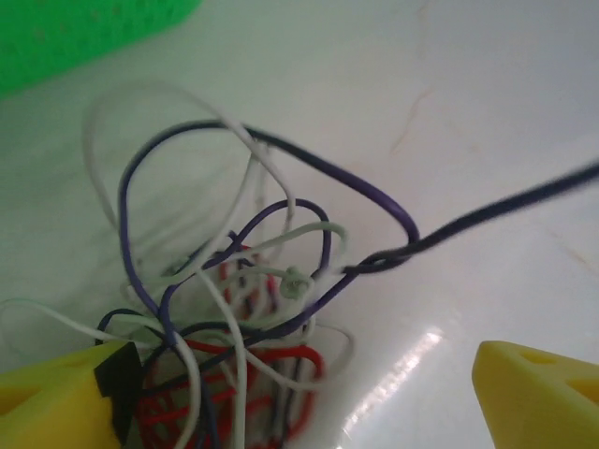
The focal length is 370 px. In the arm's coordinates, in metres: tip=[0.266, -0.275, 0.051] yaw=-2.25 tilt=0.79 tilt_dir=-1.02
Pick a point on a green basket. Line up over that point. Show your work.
Green basket: pixel (49, 36)
Spot straight below the gripper: (274, 353)
Error right in the picture ≈ -0.073 m
Error up in the picture ≈ 0.087 m
Picture right, in the arm's axes = (cos(yaw), sin(yaw)) = (cos(-2.25), sin(-2.25)) = (-0.628, -0.778)
Picture up, in the arm's axes = (-sin(yaw), cos(yaw)) = (0.778, -0.628)
Move = error right × picture right + error up × picture up = -0.073 × (-0.628, -0.778) + 0.087 × (0.778, -0.628) = (0.114, 0.002) m
Target = tip + move = (0.266, -0.275) + (0.114, 0.002) = (0.380, -0.273) m
Length of the move = √(0.114² + 0.002²) = 0.114 m
Lined up before the move (within 0.02 m)? 0.114 ≥ 0.02, so no
